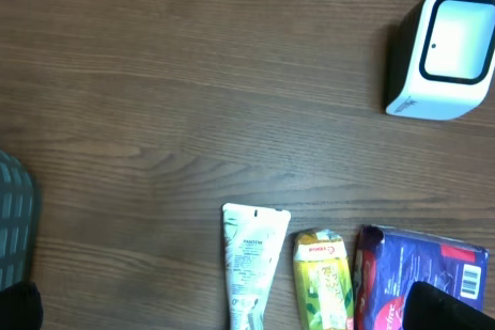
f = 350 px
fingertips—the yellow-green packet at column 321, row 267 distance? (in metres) 0.297
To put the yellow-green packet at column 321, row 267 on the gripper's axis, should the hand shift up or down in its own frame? down
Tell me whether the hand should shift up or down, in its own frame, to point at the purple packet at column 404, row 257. down
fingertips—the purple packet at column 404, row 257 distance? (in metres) 0.322
